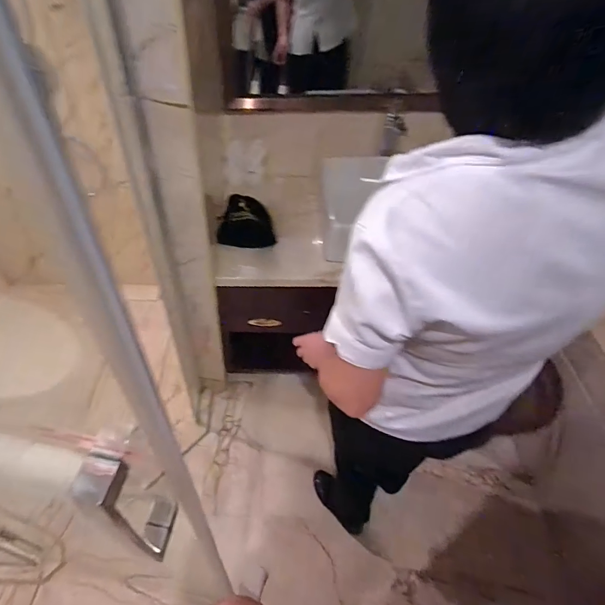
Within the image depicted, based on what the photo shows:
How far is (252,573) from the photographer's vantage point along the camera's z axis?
128.8 centimetres

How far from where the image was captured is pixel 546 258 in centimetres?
41.6

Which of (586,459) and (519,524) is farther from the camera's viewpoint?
(519,524)

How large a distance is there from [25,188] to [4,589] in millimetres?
1765

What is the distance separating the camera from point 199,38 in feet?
4.024

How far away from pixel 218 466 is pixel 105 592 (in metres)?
0.529

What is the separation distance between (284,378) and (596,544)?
1.159 m

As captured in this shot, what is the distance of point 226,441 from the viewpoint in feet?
5.069

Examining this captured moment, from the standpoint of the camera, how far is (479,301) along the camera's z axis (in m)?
0.438

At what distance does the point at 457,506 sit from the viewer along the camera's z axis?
4.737ft

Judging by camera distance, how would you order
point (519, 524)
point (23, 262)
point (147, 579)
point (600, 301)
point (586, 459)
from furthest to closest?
point (23, 262), point (519, 524), point (586, 459), point (147, 579), point (600, 301)

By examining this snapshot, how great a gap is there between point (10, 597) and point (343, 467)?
47.93 inches

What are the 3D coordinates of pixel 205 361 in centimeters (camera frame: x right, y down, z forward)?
(-39.6, 23.9, 150.3)

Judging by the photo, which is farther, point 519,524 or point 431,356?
point 519,524

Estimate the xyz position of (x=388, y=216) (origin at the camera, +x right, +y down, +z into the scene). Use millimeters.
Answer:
(82, -86, 417)

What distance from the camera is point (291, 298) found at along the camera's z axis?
144.3cm

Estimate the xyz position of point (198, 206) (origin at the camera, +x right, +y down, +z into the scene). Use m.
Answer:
(-0.310, -0.273, 1.106)

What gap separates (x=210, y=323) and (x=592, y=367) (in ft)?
4.044

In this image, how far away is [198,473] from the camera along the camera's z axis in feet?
4.776

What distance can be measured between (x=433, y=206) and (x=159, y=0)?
2.145 ft

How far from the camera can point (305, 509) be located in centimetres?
138.8

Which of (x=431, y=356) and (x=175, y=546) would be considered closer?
(x=431, y=356)

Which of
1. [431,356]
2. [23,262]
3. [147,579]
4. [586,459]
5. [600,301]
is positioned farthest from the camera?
[23,262]
